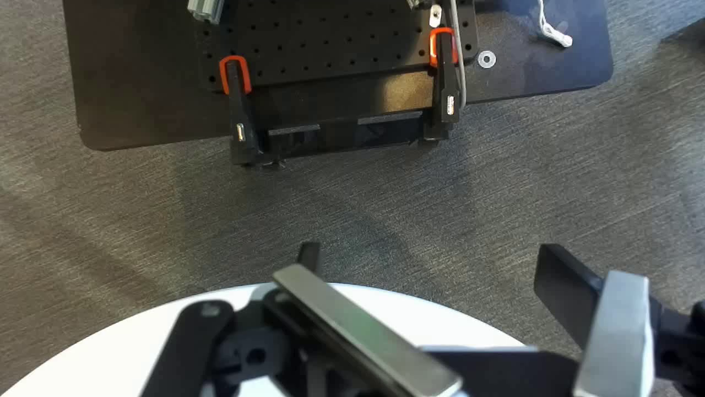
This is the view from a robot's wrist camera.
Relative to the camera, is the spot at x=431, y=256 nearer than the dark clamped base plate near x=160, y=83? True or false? False.
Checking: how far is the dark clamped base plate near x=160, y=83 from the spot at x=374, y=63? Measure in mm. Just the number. 237
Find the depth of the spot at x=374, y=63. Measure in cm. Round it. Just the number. 43
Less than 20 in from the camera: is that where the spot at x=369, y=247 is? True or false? False.
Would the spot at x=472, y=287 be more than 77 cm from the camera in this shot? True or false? True.
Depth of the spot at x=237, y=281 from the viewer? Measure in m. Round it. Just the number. 1.05
